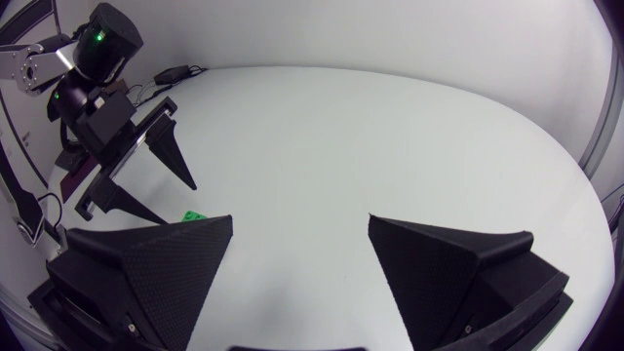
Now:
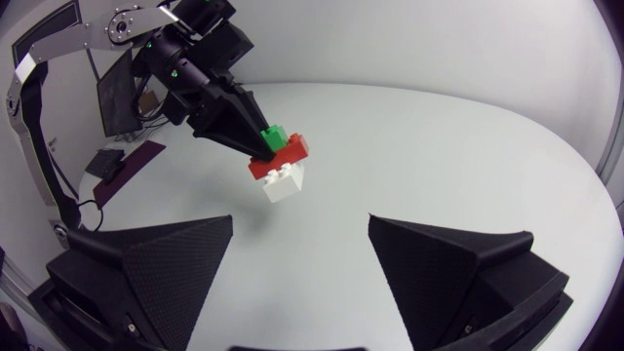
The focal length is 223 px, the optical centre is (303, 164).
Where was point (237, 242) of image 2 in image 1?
hidden
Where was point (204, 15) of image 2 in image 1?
moved
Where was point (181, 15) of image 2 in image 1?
moved
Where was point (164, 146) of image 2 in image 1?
hidden
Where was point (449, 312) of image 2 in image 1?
on the gripper
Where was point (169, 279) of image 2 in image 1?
on the gripper
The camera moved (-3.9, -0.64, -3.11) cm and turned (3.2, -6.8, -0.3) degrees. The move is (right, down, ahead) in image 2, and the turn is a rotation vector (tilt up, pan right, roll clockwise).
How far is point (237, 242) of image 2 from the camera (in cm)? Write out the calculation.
Same point in image 1: hidden, so can't triangulate
Depth ≈ 32.7 cm
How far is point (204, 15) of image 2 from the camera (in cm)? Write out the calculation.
Same point in image 1: it moved, so can't triangulate
Depth ≈ 18.2 cm
